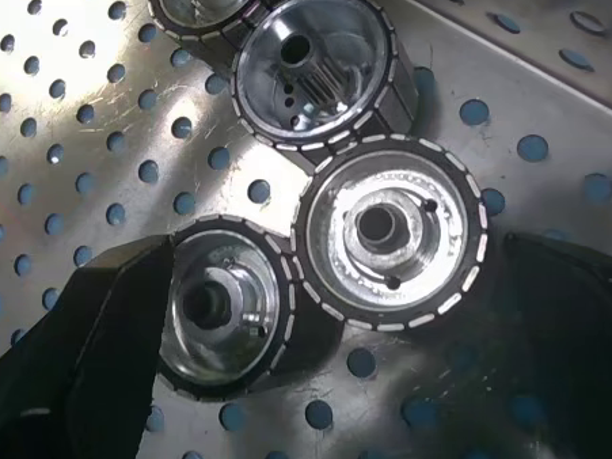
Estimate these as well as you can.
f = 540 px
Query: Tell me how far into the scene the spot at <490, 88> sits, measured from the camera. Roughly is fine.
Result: It's about 126mm away.
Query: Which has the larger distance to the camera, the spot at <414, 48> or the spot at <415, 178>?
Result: The spot at <414, 48>.
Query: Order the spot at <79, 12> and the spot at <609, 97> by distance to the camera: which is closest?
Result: Looks like the spot at <609, 97>.
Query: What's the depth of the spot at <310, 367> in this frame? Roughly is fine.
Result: 127mm or so.
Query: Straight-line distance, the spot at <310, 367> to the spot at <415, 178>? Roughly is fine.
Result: I'd say 51mm.
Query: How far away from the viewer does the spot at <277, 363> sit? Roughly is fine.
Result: Close to 111mm.
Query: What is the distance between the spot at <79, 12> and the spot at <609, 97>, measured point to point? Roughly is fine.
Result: Close to 161mm.
